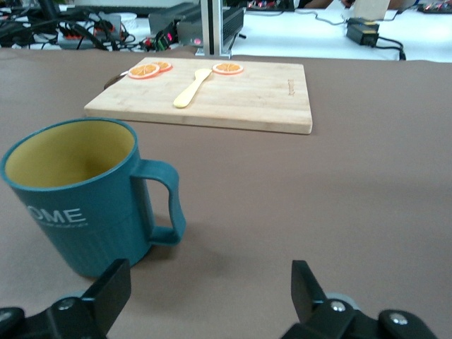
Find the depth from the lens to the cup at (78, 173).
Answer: 22.9 centimetres
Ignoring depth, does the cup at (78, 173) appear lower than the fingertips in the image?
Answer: no
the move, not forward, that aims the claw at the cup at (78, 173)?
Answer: 11.6 centimetres left; 5.6 centimetres up
